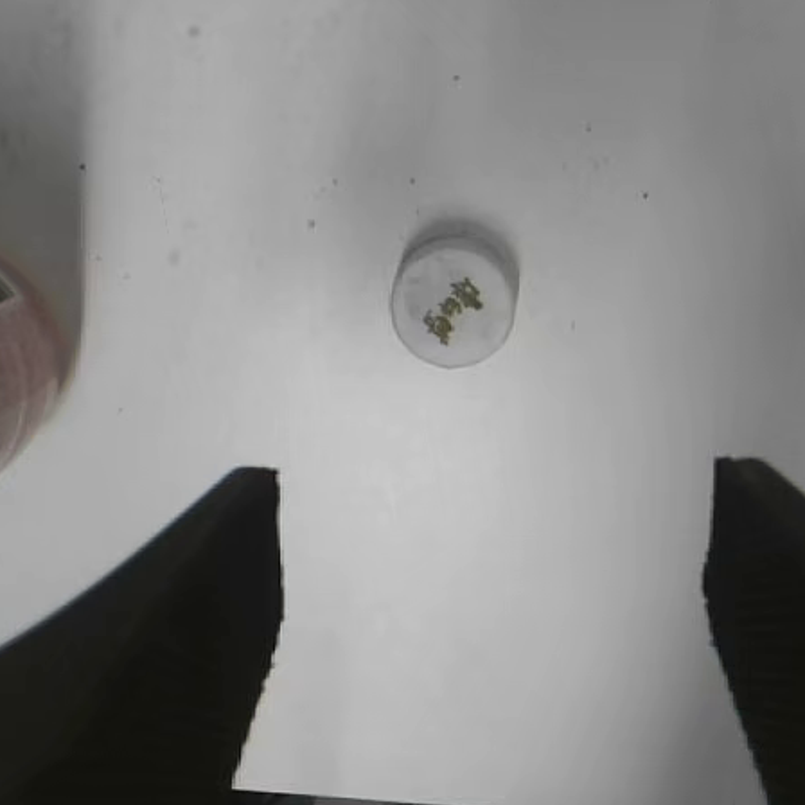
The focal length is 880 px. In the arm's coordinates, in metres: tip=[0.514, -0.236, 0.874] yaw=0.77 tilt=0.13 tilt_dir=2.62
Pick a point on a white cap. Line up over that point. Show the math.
White cap: pixel (455, 288)
Where the gripper would land: (506, 344)
Offset right in the picture ~ -0.012 m
Offset up in the picture ~ 0.013 m
Picture right, in the arm's axes = (cos(yaw), sin(yaw)) = (cos(0.77), sin(0.77)) = (0.718, 0.696)
Picture up, in the arm's axes = (-sin(yaw), cos(yaw)) = (-0.696, 0.718)
Move = offset right * picture right + offset up * picture up = -0.012 * (0.718, 0.696) + 0.013 * (-0.696, 0.718) = (-0.018, 0.001) m
Goal = tip + move = (0.514, -0.236) + (-0.018, 0.001) = (0.496, -0.235) m
Length of the move = sqrt((-0.018)**2 + 0.001**2) = 0.018 m
Already lined up (within 0.02 m)? 0.018 < 0.02, so yes
